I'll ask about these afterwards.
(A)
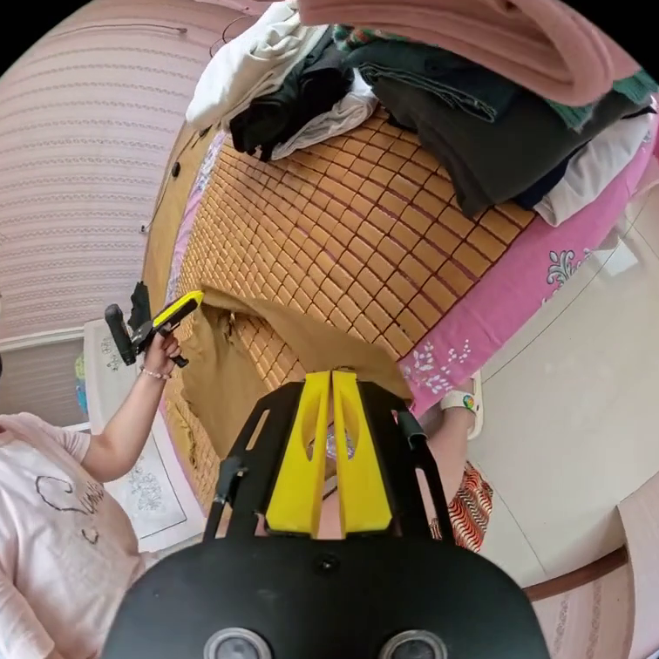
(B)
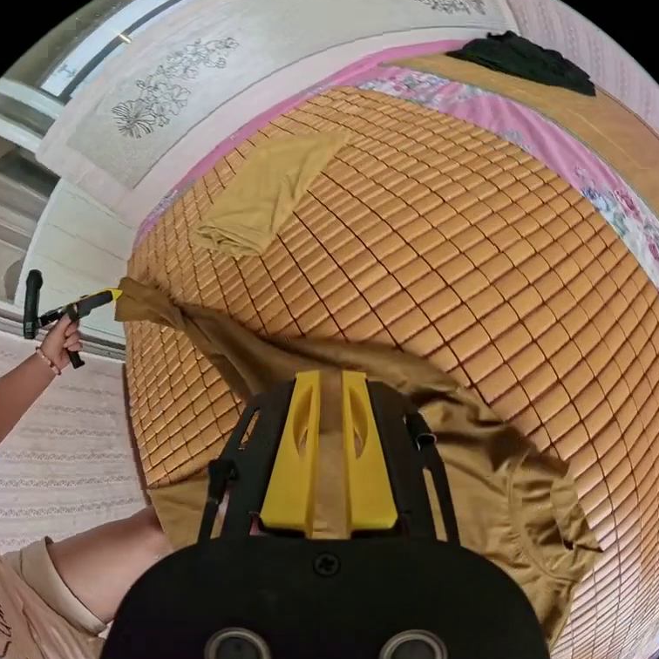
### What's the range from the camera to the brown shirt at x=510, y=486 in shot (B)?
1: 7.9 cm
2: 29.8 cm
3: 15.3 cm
3

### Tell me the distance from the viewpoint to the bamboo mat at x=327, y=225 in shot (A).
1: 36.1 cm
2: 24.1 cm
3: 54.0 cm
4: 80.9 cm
1

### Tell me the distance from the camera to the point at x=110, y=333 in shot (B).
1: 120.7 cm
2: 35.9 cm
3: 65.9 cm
1

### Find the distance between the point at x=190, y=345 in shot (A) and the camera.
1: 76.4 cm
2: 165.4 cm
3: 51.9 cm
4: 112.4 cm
1

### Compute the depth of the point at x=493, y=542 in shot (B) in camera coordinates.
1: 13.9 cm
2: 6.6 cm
1

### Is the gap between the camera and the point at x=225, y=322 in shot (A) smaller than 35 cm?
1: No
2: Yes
1

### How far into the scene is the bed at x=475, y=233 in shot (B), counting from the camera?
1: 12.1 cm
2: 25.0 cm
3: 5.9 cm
2

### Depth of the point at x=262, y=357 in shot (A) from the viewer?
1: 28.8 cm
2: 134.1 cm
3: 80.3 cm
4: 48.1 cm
4

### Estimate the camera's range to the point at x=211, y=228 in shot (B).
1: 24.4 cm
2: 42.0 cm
2

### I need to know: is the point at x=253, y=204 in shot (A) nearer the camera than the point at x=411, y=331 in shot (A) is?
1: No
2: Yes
1

